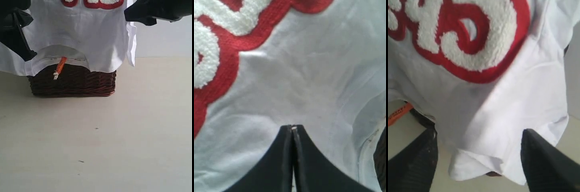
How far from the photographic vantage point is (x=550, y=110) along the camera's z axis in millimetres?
229

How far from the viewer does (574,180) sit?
69mm

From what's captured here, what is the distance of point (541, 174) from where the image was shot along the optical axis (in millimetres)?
90

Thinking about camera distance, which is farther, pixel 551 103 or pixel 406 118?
pixel 406 118

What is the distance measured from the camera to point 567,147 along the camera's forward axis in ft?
1.475

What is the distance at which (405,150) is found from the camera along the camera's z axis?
0.090 m

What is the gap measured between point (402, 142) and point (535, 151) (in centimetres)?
42.1

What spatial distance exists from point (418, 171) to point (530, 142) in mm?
55

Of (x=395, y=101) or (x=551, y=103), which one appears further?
(x=395, y=101)

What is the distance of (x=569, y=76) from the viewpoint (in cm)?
43.3

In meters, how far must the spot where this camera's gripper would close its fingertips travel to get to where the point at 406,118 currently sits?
0.423

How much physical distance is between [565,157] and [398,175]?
67 millimetres

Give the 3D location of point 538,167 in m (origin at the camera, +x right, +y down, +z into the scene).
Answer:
(0.025, 0.033, 0.094)

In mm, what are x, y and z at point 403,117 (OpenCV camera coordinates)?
(-205, 54, 500)

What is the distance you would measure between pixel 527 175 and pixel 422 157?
2.24 inches

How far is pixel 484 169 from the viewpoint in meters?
0.245

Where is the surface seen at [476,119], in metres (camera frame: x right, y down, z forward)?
(-0.006, 0.019, 0.156)

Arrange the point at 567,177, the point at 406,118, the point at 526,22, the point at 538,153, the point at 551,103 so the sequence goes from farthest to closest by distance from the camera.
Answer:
the point at 406,118
the point at 551,103
the point at 526,22
the point at 538,153
the point at 567,177

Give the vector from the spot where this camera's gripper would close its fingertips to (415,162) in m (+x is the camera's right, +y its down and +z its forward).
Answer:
(-0.026, -0.002, -0.039)

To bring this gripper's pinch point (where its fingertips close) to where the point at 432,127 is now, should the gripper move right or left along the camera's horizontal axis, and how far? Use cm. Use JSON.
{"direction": "left", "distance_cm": 11.5}

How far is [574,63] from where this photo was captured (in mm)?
405

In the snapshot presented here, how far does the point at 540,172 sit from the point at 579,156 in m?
0.398

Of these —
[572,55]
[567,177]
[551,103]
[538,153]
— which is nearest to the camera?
[567,177]

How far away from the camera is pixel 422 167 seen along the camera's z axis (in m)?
0.093

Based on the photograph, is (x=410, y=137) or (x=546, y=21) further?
(x=410, y=137)

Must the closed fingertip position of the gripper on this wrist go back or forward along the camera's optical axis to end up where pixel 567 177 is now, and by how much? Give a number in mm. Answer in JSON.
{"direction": "back", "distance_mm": 50}
